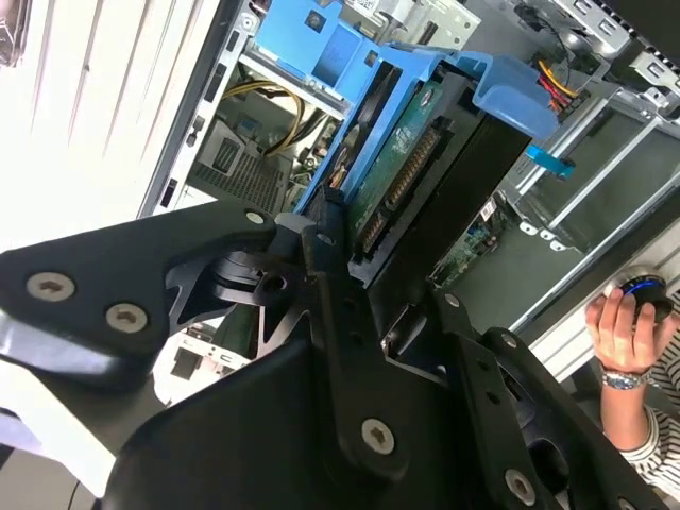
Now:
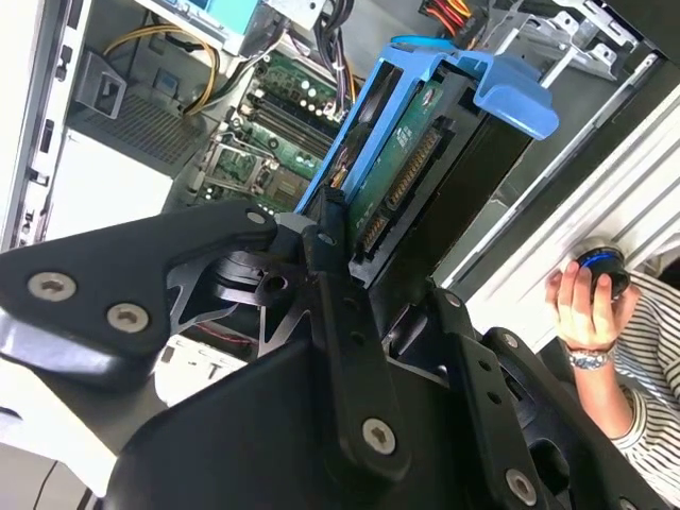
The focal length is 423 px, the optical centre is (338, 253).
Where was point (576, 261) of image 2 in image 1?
[620, 288]
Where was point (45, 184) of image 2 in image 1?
hidden
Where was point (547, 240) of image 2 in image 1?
hidden
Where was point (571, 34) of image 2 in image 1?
[657, 106]
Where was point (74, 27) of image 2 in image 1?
[210, 100]
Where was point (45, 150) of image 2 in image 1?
[165, 204]
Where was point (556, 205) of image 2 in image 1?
[631, 254]
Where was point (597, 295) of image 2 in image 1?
[640, 323]
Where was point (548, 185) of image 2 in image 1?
[626, 236]
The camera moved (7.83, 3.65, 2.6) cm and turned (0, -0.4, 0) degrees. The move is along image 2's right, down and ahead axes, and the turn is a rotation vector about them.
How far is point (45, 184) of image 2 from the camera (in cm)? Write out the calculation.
Match in image 1: hidden, so can't triangulate
Depth by eye: about 31.2 cm
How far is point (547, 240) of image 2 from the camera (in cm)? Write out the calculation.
Match in image 1: hidden, so can't triangulate
Depth by eye: about 53.3 cm
